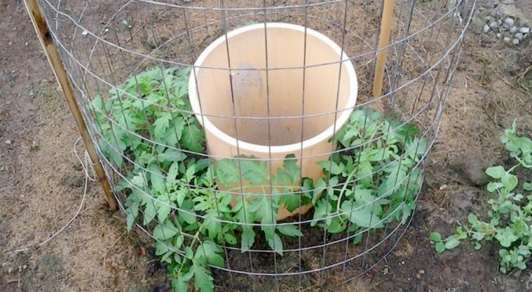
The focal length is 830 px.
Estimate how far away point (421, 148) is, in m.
1.46
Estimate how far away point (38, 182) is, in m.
1.68
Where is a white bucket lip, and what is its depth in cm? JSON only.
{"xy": [285, 147], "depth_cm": 141.5}
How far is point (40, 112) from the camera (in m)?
1.80
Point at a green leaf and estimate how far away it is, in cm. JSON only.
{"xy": [361, 215], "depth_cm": 143.5}
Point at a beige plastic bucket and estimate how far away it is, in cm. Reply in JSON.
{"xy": [273, 95], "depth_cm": 165.5}
